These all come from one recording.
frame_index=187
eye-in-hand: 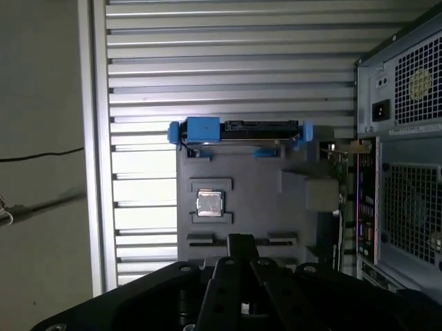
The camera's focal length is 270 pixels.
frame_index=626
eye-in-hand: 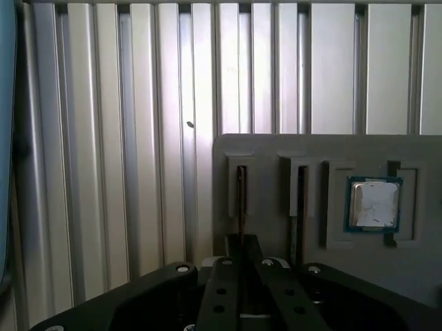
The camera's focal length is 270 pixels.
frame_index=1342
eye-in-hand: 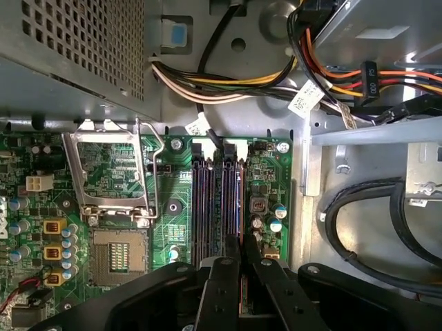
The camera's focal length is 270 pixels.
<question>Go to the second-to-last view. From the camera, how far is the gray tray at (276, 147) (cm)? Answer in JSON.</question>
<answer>{"answer_cm": 18.0}</answer>
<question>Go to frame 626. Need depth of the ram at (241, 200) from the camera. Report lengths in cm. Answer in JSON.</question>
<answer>{"answer_cm": 16.8}</answer>
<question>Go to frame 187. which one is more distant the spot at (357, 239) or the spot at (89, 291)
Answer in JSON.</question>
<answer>{"answer": "spot at (89, 291)"}</answer>
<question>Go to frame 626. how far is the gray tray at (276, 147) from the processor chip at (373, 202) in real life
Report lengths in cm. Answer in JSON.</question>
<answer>{"answer_cm": 7.1}</answer>
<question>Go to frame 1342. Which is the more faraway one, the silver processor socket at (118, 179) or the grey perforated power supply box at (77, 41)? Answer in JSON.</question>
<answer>{"answer": "silver processor socket"}</answer>
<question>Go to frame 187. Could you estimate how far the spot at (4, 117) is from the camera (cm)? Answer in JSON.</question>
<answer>{"answer_cm": 116.9}</answer>
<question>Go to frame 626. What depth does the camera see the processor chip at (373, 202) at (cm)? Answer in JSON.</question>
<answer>{"answer_cm": 17.4}</answer>
